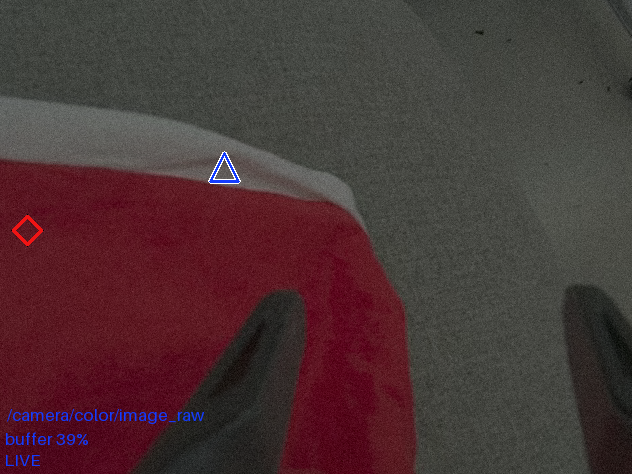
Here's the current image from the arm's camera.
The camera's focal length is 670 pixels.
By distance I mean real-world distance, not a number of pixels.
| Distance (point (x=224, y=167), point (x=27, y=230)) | 5.5 cm |
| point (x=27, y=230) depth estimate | 18.6 cm |
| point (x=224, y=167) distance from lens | 20.6 cm |
